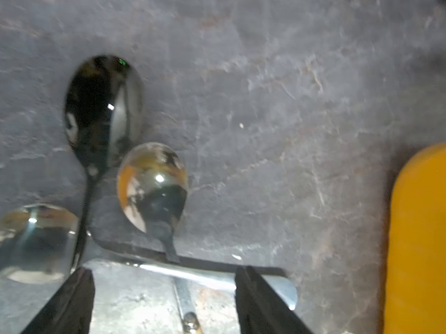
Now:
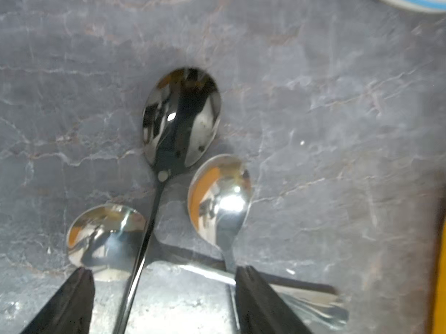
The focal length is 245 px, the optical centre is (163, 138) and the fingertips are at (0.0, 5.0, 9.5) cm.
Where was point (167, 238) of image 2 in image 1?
[104, 234]
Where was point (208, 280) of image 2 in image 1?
[150, 273]
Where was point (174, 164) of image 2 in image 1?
[99, 158]
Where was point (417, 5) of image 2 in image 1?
out of view
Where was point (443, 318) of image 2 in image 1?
[393, 290]
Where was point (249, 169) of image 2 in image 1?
[185, 156]
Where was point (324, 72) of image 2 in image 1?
[260, 52]
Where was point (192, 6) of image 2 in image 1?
out of view
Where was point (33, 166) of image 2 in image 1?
out of view
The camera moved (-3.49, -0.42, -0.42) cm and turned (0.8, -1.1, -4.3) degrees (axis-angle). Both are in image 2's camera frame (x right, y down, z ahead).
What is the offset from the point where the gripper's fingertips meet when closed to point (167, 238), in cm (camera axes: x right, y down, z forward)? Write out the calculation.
In image 1: (104, 234)
Lens distortion: small
With the camera's turn undone = (104, 234) rotated by (-0.8, 1.1, 4.3) degrees = (101, 233)
Shift in x = 101 − 167 = -66 px
Pixels from centre = 101 − 163 = -62 px
Depth = (focal length × move right − pixels from centre × move ahead) / shift = (245 × (-3.49) − (-62) × (-0.42)) / (-66) = (-855.05 − 26.04) / (-66) = -881.09 / (-66) = 13.3 cm
Right of the camera ≈ 0.2 cm
Down from the camera ≈ 5.1 cm
Offset = (right, down, depth) − fingertips = (0.2, 5.1, 13.3) − (0.0, 5.0, 9.5) = (0.2, 0.1, 3.8) cm
Between the fingers? no
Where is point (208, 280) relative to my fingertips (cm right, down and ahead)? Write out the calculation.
In image 1: (150, 273)
Lens distortion: small
With the camera's turn undone = (150, 273) rotated by (-0.8, 1.1, 4.3) degrees = (144, 276)
Shift in x = 144 − 208 = -64 px
Pixels from centre = 144 − 163 = -19 px
Depth = (focal length × move right − pixels from centre × move ahead) / shift = (245 × (-3.49) − (-19) × (-0.42)) / (-64) = (-855.05 − 7.98) / (-64) = -863.03 / (-64) = 13.5 cm
Right of the camera ≈ 2.5 cm
Down from the camera ≈ 7.3 cm
Offset = (right, down, depth) − fingertips = (2.5, 7.3, 13.5) − (0.0, 5.0, 9.5) = (2.5, 2.3, 4.0) cm
Between the fingers? no
